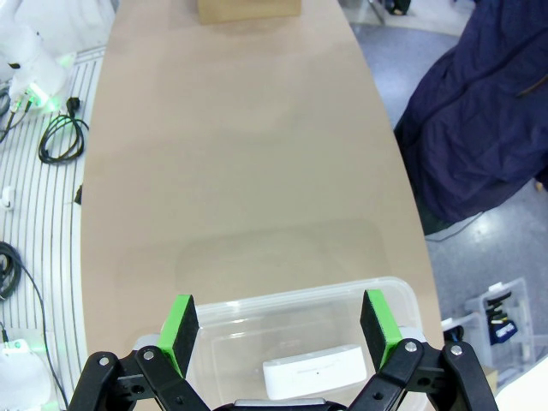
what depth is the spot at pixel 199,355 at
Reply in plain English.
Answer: Looks like 43.2 cm.
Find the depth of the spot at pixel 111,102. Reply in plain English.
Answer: Depth: 56.2 cm.
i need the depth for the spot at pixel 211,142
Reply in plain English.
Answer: I'd estimate 54.0 cm.
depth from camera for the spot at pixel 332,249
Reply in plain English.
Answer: Roughly 49.1 cm from the viewpoint.
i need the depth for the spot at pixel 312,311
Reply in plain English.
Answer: 46.2 cm, roughly.
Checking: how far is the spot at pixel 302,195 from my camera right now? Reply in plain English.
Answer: The spot at pixel 302,195 sits about 51.6 cm away.
